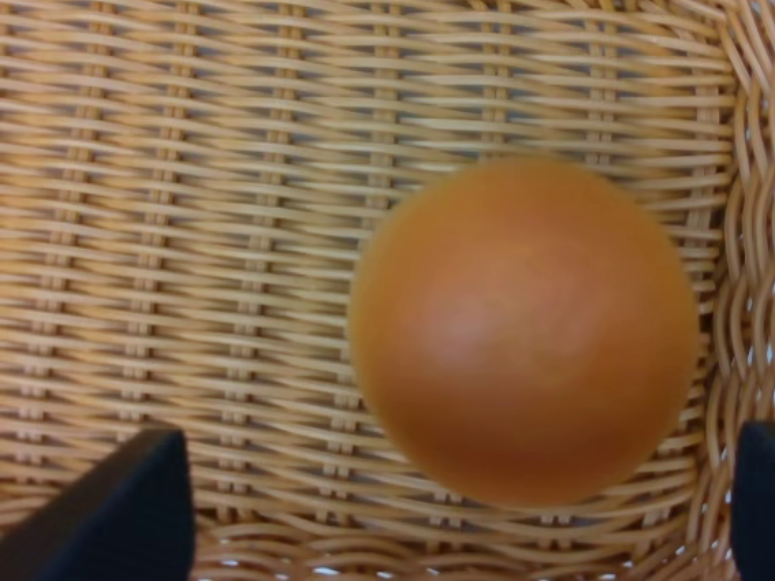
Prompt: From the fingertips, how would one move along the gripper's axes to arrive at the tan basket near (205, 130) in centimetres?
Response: 5.9 left, then 2.7 up, then 9.4 forward

